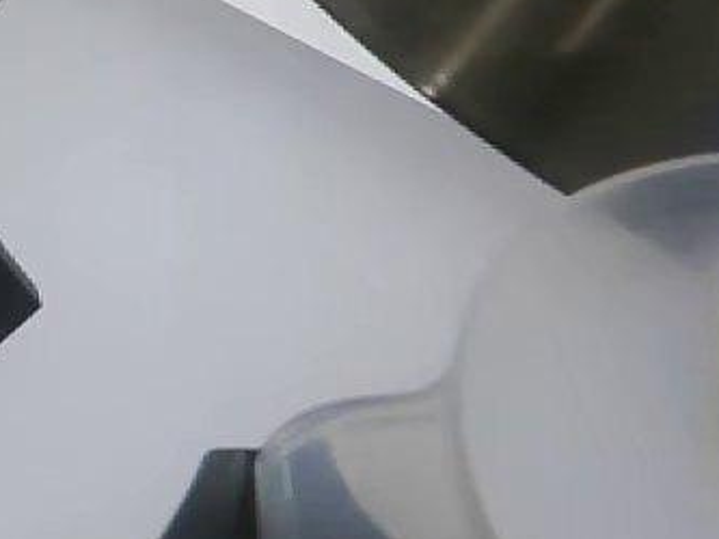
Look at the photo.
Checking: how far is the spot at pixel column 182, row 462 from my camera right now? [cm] 55.6 cm
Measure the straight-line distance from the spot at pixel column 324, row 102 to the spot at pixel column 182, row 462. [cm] 21.8 cm
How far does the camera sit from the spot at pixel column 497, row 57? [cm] 20.7 cm
